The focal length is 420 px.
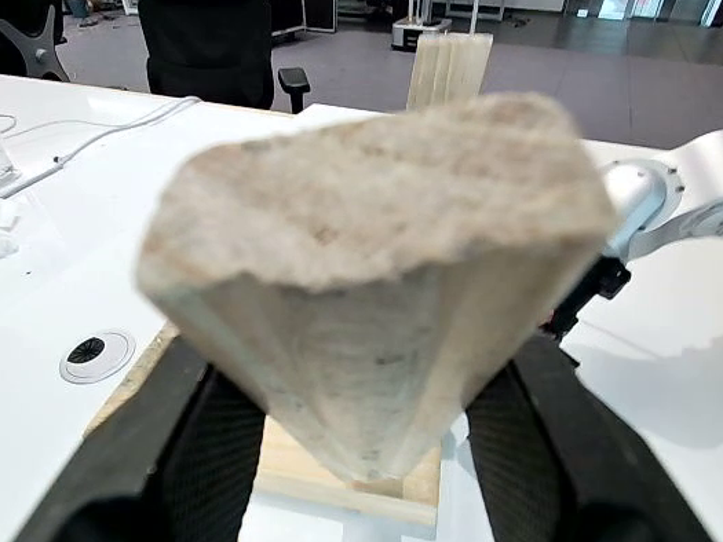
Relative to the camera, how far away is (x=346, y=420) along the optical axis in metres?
0.079

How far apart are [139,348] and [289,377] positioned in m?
0.362

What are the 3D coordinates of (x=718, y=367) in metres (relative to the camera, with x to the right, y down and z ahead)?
(0.304, 0.083, 0.353)

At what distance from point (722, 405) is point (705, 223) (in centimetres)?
15.8

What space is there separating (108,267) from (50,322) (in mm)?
84

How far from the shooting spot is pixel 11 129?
750 millimetres

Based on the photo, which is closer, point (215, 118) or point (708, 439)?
point (708, 439)

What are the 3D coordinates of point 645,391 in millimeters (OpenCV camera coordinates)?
(229, 98, 335)

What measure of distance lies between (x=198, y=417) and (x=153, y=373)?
0.039ft

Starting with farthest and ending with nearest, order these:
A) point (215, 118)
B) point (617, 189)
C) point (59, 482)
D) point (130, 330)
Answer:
point (215, 118) > point (130, 330) > point (617, 189) > point (59, 482)

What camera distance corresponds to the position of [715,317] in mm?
398

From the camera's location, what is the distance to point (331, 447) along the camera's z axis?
99 millimetres

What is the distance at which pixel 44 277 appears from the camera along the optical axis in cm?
44.5

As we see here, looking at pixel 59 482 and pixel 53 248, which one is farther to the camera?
pixel 53 248

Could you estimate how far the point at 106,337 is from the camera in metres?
0.377

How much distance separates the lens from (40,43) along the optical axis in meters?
1.454

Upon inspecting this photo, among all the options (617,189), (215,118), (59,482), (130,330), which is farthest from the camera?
(215,118)

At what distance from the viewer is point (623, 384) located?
0.340 metres

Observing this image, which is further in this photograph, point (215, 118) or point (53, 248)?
point (215, 118)

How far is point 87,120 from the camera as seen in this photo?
784 mm

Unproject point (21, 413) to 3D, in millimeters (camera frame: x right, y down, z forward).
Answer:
(-265, 111, 319)

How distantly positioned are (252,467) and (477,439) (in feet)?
0.146
